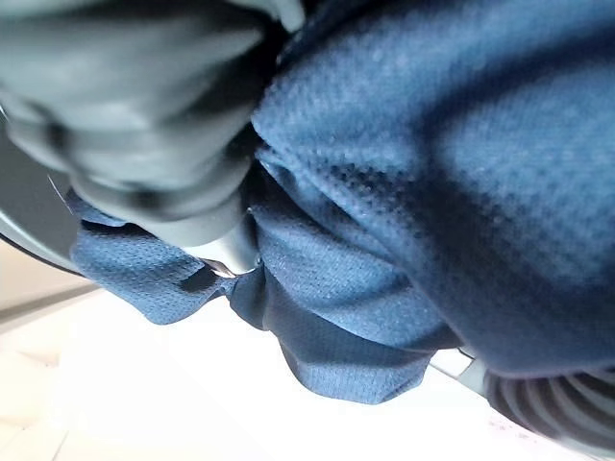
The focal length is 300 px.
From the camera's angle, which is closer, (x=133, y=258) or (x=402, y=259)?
(x=402, y=259)

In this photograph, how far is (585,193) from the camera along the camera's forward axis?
0.05 meters

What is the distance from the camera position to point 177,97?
0.165 ft

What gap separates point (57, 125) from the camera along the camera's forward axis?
0.05 meters

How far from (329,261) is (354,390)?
5.0cm

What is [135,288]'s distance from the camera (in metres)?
0.10

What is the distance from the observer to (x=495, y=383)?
0.13 metres

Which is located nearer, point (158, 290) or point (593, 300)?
point (593, 300)

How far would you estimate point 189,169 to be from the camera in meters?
0.06

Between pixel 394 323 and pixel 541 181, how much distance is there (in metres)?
0.04

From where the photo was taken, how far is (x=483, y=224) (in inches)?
2.40

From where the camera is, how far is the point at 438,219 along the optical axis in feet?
0.21

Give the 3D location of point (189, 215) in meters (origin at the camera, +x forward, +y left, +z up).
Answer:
(0.072, 0.024, 0.007)

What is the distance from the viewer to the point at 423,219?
0.213 ft

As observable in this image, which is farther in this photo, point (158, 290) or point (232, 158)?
point (158, 290)

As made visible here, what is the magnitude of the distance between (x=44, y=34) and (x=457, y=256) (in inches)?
3.08

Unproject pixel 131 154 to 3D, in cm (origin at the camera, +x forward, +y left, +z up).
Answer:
(5.5, 2.9, 1.7)

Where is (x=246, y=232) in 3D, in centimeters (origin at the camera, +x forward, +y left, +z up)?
(8.4, 1.3, 0.3)

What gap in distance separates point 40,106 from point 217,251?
1.84 inches
